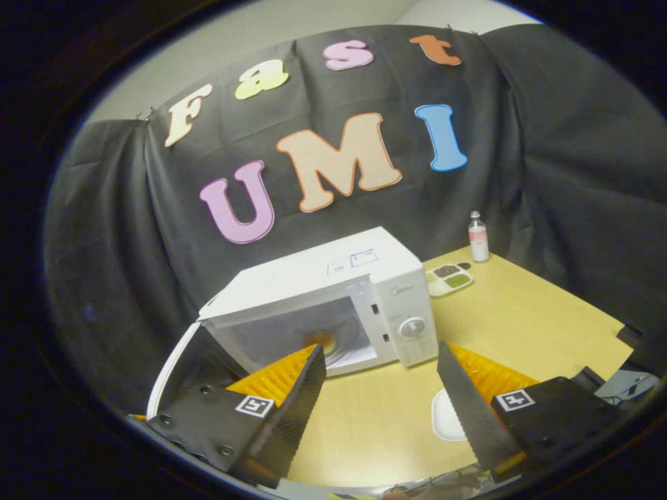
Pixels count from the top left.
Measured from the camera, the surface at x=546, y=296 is 0.342 meters away.
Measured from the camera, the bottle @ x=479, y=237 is 0.588 meters away.
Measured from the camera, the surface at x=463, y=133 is 0.605 meters away.
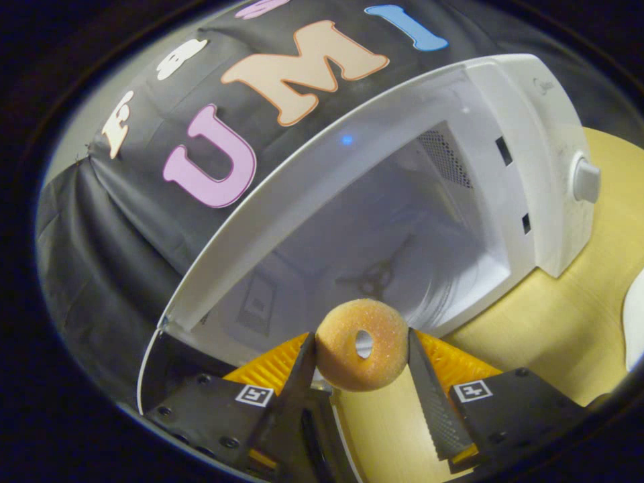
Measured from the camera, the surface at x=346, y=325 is 0.122 meters away.
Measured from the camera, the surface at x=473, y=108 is 0.079 meters away.
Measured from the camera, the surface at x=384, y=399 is 0.189 meters away.
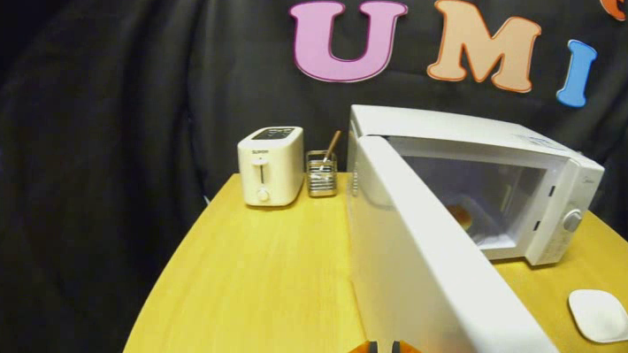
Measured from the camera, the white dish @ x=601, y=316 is 0.214 meters away.
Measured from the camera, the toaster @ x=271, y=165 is 0.594 meters away.
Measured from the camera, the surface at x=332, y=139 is 0.842 meters away.
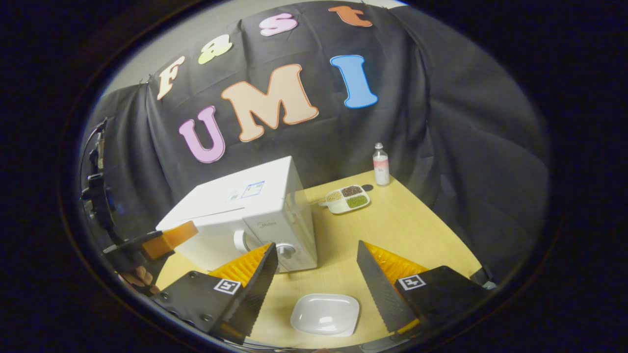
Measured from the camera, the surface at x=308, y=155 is 0.683 meters away.
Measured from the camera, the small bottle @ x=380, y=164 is 0.548 meters away.
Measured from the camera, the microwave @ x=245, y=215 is 0.245 meters away.
